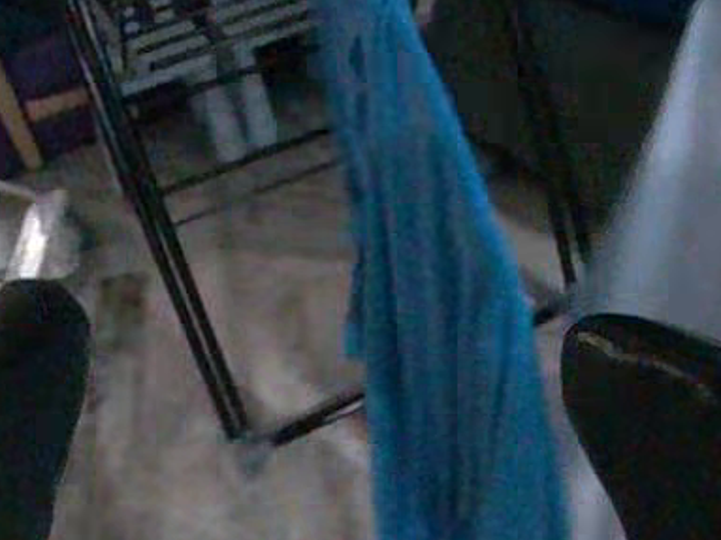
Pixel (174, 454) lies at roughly 1075 mm from the camera.
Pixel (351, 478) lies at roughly 1012 mm from the camera.
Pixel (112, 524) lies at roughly 994 mm from the camera.
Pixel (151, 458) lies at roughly 1073 mm from the camera.
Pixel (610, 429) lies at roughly 94 mm from the camera.
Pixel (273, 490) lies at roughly 1011 mm from the camera.
